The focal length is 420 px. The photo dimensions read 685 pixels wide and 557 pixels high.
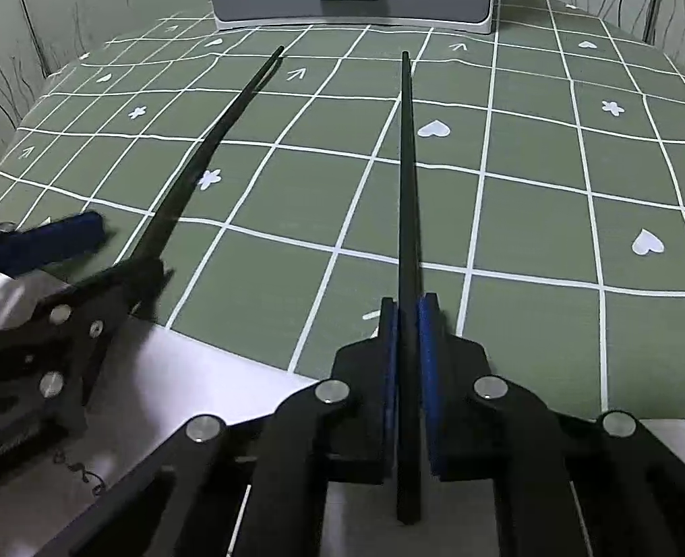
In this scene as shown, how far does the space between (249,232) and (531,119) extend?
14.7cm

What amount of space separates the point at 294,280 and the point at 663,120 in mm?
217

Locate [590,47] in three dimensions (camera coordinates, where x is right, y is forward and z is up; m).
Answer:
(0.181, 0.231, 0.167)

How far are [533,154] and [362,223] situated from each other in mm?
87

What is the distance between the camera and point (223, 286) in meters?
0.15

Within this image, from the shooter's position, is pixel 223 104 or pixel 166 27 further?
pixel 166 27

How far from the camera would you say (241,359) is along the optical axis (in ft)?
0.43

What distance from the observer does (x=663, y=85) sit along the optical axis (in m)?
0.19

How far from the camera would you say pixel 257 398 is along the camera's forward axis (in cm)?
12.3

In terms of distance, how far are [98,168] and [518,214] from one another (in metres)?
0.23

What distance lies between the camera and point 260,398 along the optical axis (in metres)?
0.12

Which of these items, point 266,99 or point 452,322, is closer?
point 452,322

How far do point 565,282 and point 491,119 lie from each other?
0.10m

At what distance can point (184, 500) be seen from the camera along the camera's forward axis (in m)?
0.06

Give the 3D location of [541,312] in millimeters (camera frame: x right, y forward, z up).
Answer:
(64, 125, -13)

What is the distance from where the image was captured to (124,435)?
11.8cm

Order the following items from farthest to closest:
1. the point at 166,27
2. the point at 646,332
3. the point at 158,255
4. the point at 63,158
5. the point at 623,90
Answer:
the point at 166,27 → the point at 63,158 → the point at 623,90 → the point at 158,255 → the point at 646,332

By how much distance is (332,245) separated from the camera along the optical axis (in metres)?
0.15

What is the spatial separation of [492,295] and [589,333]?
3.6 cm

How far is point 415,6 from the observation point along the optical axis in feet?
0.82

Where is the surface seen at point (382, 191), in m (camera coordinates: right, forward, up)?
(0.016, 0.165, 0.035)

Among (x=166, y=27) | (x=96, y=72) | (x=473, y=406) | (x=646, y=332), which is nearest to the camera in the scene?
(x=473, y=406)
